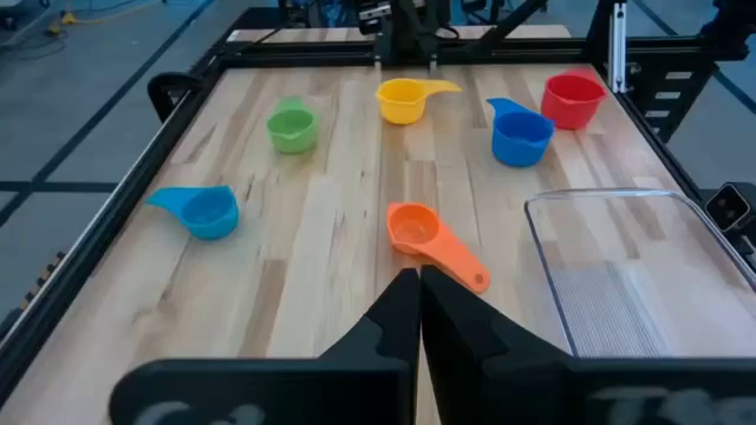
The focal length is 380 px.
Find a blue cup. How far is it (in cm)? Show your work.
Position in the image: (523, 129)
Edges: (499, 160), (525, 107)
Size in pixels = √((525 - 499)² + (160 - 107)²) = 59 px
Real size ≈ 8.5 cm
Depth = focal length × real size / size in pixels = 380 × 8.5 / 59 = 54.7 cm
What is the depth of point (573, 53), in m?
0.734
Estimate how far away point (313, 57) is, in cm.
75.8
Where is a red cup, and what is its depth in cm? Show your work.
Position in the image: (573, 93)
Edges: (547, 80), (594, 115)
Size in pixels = √((594 - 547)² + (115 - 80)²) = 59 px
Real size ≈ 8.8 cm
Depth = focal length × real size / size in pixels = 380 × 8.8 / 59 = 56.7 cm
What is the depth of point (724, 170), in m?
1.742
